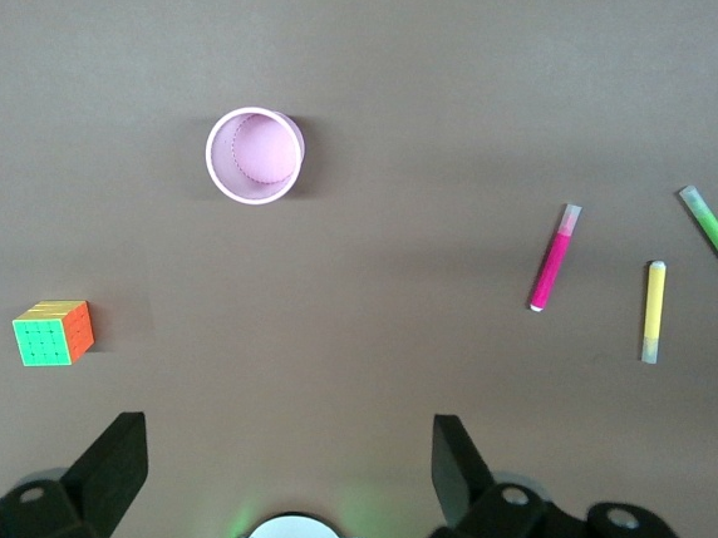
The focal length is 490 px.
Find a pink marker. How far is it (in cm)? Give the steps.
Position in the image: (546, 281)
Endpoints: (536, 310), (574, 206)
Span in the image = √((574 - 536)² + (310 - 206)²) = 111 px
Physical span ≈ 12.9 cm
Distance from the camera = focal length · physical span / span in the image = 490 · 12.9 / 111 = 56.9 cm
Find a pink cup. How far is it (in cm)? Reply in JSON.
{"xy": [256, 146], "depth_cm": 54.4}
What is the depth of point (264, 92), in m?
0.533
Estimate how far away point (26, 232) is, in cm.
58.9
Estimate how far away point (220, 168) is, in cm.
48.5
